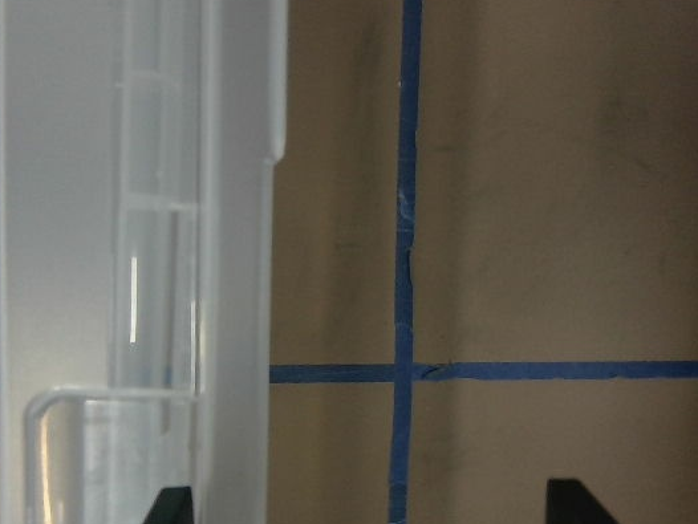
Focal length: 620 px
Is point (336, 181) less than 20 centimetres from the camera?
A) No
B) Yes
A)
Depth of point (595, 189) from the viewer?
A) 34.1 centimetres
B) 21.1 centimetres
A)
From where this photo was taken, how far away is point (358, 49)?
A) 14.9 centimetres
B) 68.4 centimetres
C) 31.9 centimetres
C)
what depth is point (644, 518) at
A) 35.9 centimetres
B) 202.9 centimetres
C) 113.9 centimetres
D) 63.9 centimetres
A)
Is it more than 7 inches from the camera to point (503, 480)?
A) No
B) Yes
B)
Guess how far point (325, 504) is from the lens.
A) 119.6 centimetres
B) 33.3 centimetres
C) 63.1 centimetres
B)
